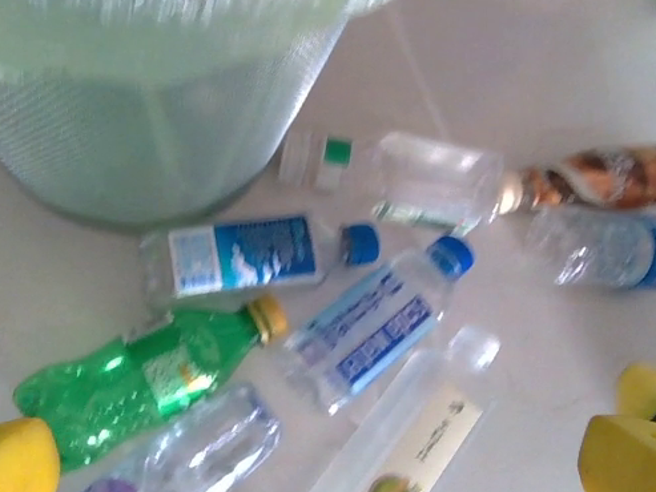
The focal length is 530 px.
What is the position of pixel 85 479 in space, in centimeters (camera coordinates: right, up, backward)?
(-14.4, -13.9, -30.3)

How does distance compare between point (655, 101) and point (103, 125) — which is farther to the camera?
point (655, 101)

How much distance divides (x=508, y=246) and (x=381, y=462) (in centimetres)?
22.3

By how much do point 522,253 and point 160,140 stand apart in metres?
0.333

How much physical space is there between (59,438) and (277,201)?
21.7cm

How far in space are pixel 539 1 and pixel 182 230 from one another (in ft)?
1.458

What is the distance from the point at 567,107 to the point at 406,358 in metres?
0.300

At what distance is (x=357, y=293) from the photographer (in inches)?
13.54

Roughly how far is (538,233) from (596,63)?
0.226 m

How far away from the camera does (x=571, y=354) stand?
435mm

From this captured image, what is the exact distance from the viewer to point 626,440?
82 mm

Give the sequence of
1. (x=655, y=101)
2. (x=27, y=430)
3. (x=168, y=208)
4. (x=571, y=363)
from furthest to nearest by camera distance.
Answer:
(x=655, y=101) > (x=571, y=363) > (x=168, y=208) > (x=27, y=430)

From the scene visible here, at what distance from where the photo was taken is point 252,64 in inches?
7.33

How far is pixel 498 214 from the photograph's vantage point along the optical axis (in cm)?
45.4

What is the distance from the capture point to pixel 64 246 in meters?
0.350

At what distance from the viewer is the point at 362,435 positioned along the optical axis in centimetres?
37.2

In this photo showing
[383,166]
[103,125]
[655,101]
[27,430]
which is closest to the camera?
[27,430]

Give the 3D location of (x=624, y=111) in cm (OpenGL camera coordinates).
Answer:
(29.4, 13.4, -52.8)

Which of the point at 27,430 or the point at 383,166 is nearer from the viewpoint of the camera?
the point at 27,430

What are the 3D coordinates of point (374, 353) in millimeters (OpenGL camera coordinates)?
(29, -67, -330)

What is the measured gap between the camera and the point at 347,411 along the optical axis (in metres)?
0.373

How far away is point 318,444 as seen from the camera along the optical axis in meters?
0.361
